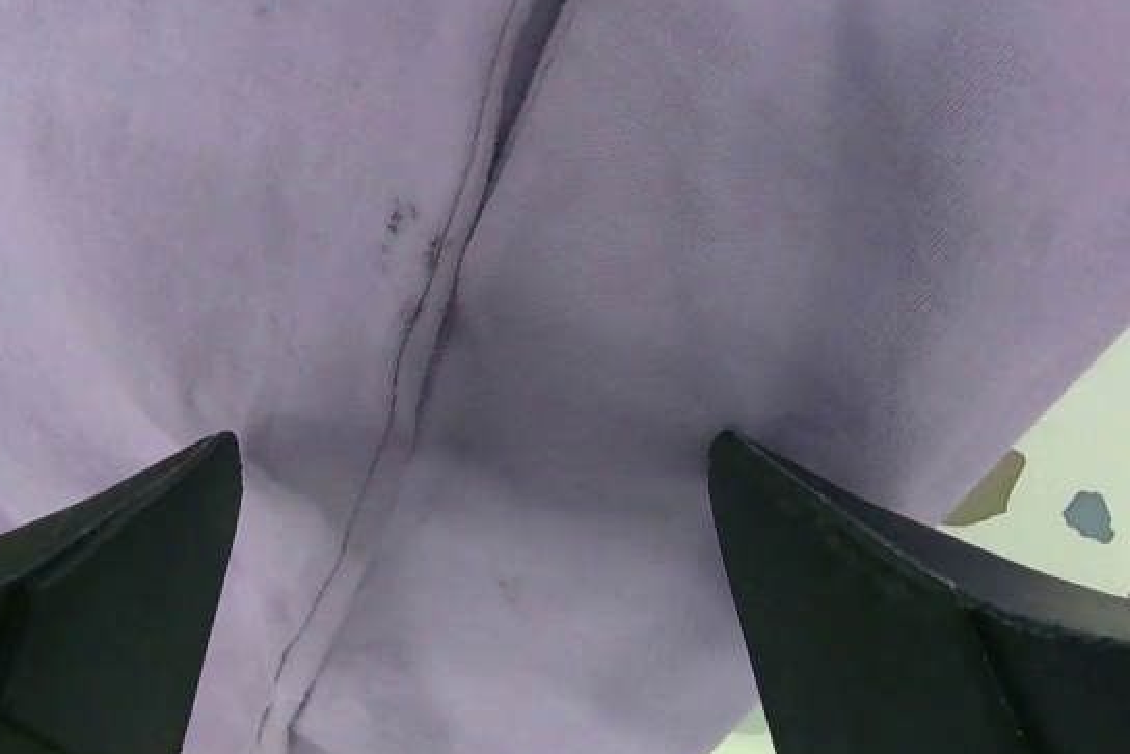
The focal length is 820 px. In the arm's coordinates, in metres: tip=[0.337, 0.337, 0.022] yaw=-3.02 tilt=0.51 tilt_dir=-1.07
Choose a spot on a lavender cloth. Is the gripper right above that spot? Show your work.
Lavender cloth: at (154, 115)
Spot straight below the gripper: (482, 436)
Offset right in the image ≈ -0.058 m
Offset up in the image ≈ 0.058 m
Image right, in the arm's axes = (cos(yaw), sin(yaw)) = (cos(-3.02), sin(-3.02)) = (-0.993, -0.121)
Image up, in the arm's axes = (-sin(yaw), cos(yaw)) = (0.121, -0.993)
Move = offset right × image right + offset up × image up = -0.058 × (-0.993, -0.121) + 0.058 × (0.121, -0.993) = (0.065, -0.051) m
Goal = tip + move = (0.337, 0.337) + (0.065, -0.051) = (0.402, 0.286) m
Length of the move = √(0.065² + (-0.051)²) = 0.083 m
Lined up (within 0.02 m)? 0.083 ≥ 0.02, so no
